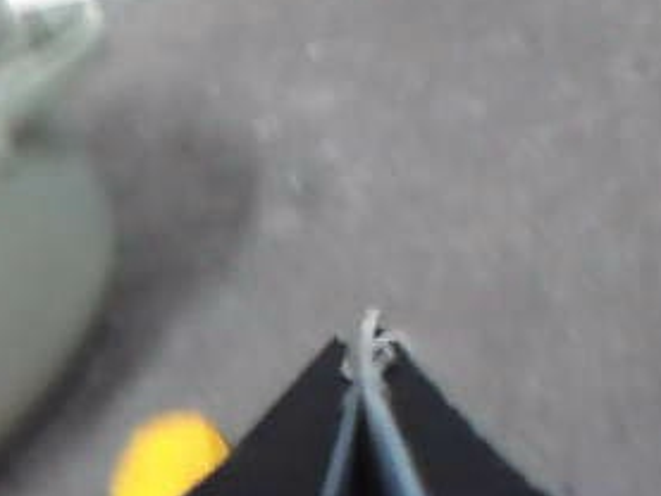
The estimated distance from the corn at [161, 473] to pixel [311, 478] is 22.8 centimeters.
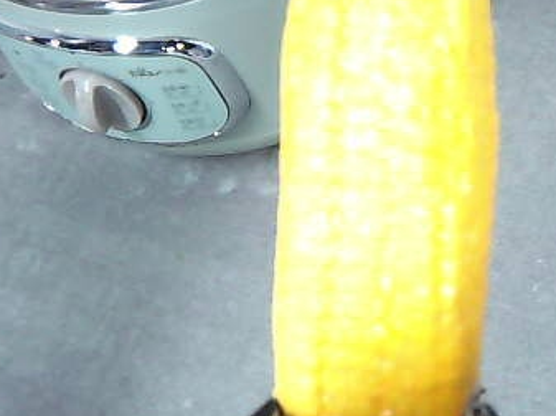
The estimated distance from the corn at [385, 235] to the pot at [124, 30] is 24.6 centimeters.
